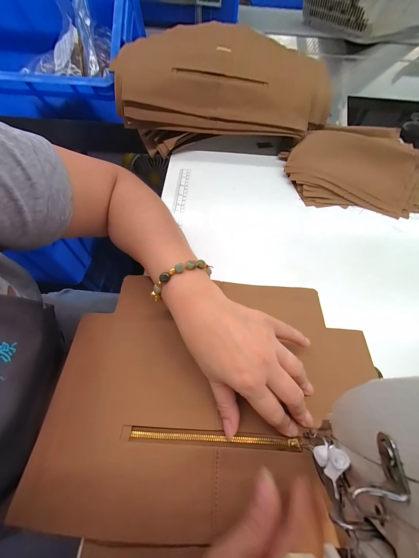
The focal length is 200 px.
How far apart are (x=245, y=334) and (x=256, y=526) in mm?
125

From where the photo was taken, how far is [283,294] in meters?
0.280

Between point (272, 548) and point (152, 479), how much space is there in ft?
0.343

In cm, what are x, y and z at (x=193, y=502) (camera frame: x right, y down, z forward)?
(-1.3, 19.0, 17.2)

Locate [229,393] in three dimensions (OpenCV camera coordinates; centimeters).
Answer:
(2.0, 11.3, 20.0)

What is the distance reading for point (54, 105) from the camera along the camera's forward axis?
0.447 meters

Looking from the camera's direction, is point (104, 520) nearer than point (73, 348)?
Yes

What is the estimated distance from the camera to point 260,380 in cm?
17.3

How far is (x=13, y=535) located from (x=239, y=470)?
0.336 meters

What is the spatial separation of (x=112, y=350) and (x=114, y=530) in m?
0.143

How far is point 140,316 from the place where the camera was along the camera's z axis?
9.99 inches

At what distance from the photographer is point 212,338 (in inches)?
7.31

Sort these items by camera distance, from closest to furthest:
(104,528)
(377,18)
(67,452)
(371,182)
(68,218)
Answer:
(104,528)
(67,452)
(68,218)
(371,182)
(377,18)

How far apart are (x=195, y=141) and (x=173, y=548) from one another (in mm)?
557

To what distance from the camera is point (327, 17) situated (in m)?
0.628

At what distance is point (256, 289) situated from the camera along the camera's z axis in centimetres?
28.0

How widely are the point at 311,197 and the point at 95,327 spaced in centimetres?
40.4

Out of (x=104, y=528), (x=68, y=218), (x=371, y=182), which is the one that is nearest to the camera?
(x=104, y=528)

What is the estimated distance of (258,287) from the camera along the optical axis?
0.924 feet

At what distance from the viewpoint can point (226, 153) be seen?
430mm

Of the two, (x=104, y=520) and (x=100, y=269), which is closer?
(x=104, y=520)

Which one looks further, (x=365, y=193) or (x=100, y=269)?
(x=100, y=269)

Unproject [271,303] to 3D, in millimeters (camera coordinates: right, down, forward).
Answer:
(85, 34, 277)
